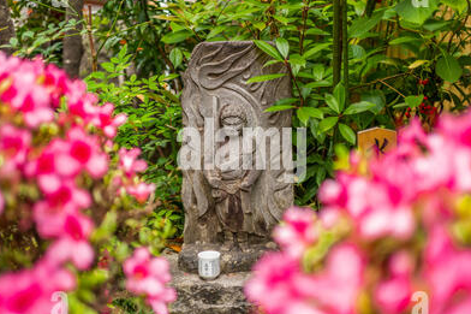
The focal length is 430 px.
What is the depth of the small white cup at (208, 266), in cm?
177.8
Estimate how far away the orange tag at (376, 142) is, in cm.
150.6
